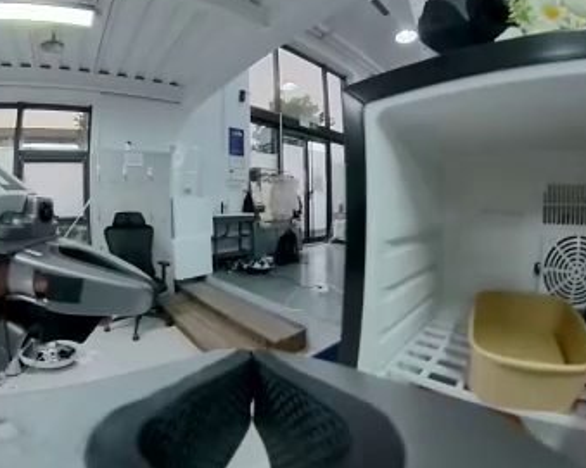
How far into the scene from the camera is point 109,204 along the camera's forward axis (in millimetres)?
2411

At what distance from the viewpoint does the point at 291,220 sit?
452.2cm

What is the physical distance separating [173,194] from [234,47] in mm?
1881

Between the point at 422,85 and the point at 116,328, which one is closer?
the point at 422,85

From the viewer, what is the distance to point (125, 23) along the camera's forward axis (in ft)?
5.48

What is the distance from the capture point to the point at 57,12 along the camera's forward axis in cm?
97.4

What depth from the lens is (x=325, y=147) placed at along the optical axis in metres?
5.59

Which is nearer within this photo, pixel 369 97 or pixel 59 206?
pixel 369 97

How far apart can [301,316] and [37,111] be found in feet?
12.65

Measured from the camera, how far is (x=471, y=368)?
197 mm

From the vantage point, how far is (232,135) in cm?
386.7

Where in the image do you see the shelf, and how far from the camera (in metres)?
(434, 361), 0.251 metres

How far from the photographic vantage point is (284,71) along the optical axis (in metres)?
4.78

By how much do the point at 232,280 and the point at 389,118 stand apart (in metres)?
2.99

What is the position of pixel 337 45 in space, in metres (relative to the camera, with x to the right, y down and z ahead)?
(1.031, -3.843, 4.672)

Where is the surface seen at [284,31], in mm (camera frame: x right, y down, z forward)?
(-26, -1756, 1923)

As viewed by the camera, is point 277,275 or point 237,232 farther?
point 237,232

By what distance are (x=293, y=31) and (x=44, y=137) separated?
10.309 feet
